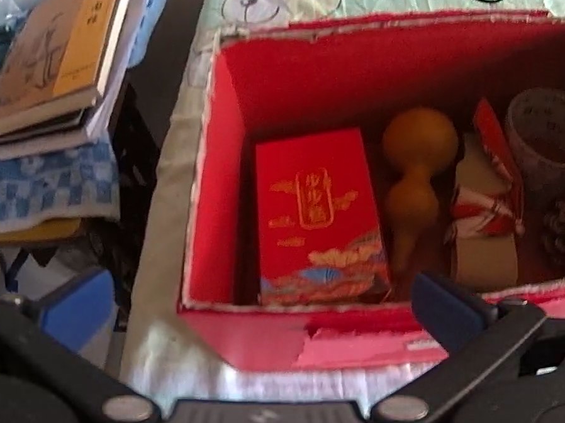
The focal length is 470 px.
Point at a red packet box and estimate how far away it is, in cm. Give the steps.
Location: (316, 206)
Endpoints: (256, 219), (378, 213)
Span in pixels = sqrt((378 - 256)^2 + (219 - 213)^2) = 122 px
Actual span ≈ 8.1 cm
Distance from the camera = focal length * actual span / span in pixels = 470 * 8.1 / 122 = 31.2 cm
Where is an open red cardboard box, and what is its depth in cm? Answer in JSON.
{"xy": [209, 193], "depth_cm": 25.5}
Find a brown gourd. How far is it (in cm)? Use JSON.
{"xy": [417, 175], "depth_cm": 32.2}
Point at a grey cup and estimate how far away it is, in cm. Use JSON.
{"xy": [555, 137], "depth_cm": 35.2}
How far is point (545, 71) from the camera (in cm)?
31.3
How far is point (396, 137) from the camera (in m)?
0.336
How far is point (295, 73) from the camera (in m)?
0.330
